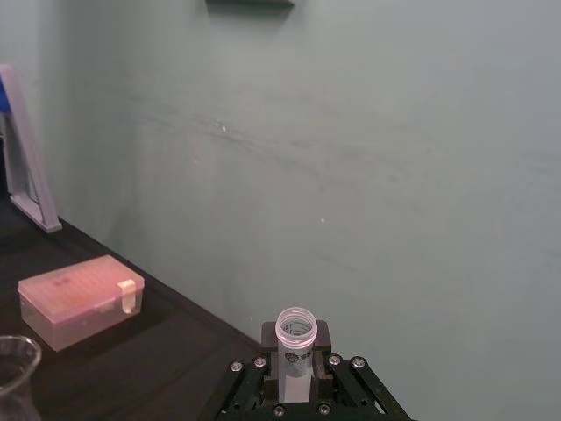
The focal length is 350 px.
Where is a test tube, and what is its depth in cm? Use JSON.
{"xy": [296, 326], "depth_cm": 15.1}
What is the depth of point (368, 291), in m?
0.741
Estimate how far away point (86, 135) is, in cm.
113.1
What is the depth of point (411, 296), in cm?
69.2
